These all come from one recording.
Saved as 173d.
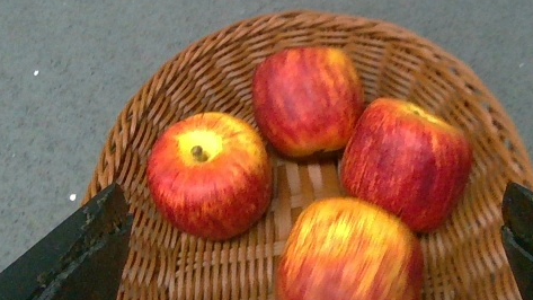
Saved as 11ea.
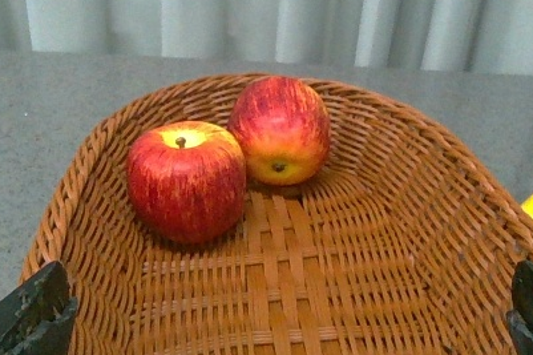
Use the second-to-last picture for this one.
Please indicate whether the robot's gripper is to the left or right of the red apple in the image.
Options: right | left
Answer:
left
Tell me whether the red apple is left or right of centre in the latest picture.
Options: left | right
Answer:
left
